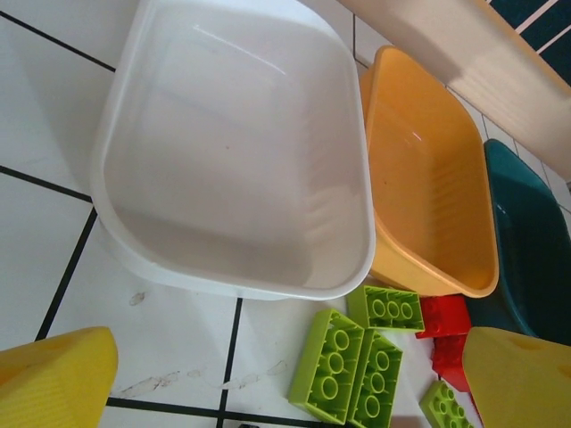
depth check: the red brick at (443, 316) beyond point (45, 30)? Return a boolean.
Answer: True
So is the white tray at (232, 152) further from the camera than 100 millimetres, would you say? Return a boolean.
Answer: True
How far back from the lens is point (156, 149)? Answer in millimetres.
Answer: Approximately 237 millimetres.
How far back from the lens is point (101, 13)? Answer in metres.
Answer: Approximately 0.257 metres.
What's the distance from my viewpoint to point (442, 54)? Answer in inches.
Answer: Approximately 21.1 inches.
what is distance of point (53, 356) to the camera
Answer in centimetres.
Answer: Approximately 7.3 centimetres.
